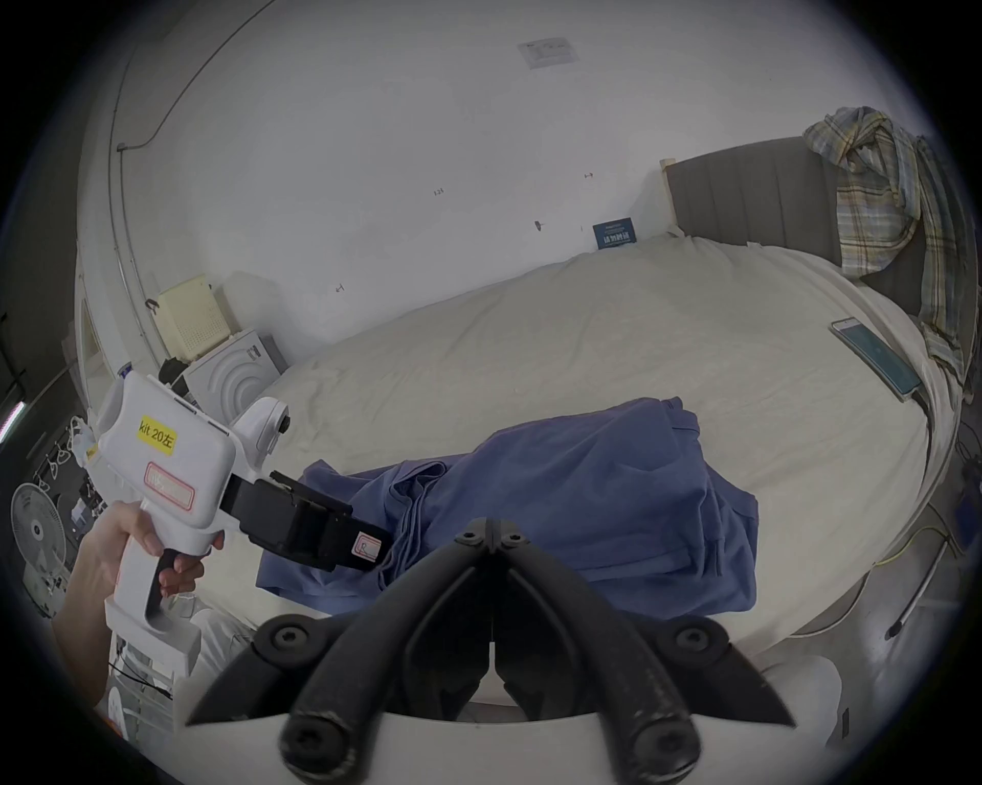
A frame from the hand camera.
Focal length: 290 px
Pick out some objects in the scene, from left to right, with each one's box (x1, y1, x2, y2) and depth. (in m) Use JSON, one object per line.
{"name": "blue folded cloth", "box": [256, 398, 758, 618], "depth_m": 0.155}
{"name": "dark blue box", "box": [593, 218, 636, 249], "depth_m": 1.035}

